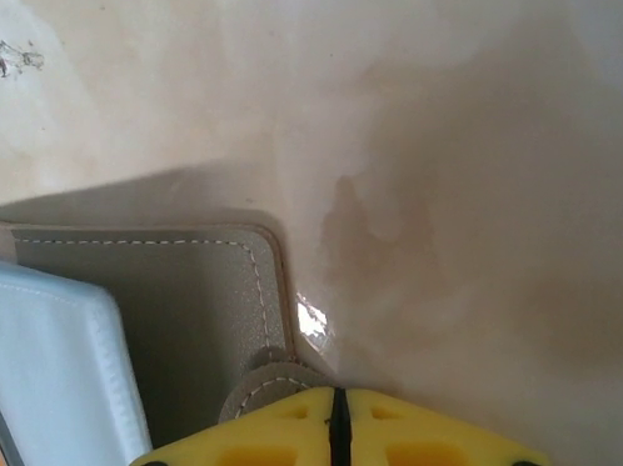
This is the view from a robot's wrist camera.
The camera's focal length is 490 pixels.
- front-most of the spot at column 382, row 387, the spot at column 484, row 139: spot at column 484, row 139
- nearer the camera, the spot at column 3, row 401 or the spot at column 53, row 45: spot at column 53, row 45
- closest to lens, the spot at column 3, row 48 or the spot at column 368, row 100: spot at column 368, row 100
